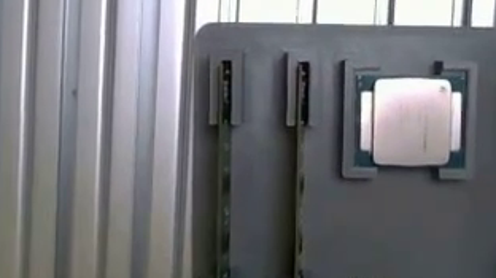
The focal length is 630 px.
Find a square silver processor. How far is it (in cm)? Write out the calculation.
Pixel: (412, 107)
Edge pixels: (412, 78), (412, 166)
Apparent size = 166 - 78 = 88 px
Physical size ≈ 4.2 cm
Distance = focal length * physical size / apparent size = 630 * 4.2 / 88 = 30.1 cm
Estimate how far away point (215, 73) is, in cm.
29.1
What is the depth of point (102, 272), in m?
0.325
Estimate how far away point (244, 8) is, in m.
0.318
